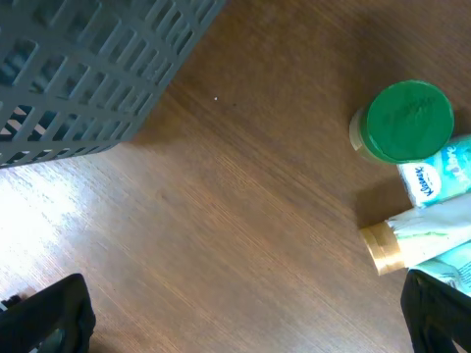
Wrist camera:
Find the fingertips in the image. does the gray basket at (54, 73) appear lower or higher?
higher
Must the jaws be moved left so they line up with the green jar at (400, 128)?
no
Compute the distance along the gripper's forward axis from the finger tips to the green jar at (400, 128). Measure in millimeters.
approximately 173 mm
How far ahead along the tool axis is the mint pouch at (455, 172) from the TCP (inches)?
approximately 7.8 in
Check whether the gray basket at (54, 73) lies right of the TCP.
no
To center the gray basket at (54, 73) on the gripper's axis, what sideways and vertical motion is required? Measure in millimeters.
114 mm to the left, 46 mm up
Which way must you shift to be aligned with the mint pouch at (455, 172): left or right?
right
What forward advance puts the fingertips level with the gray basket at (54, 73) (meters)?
approximately 0.122 m
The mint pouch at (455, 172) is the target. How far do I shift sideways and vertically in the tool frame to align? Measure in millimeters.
194 mm to the right, 54 mm down
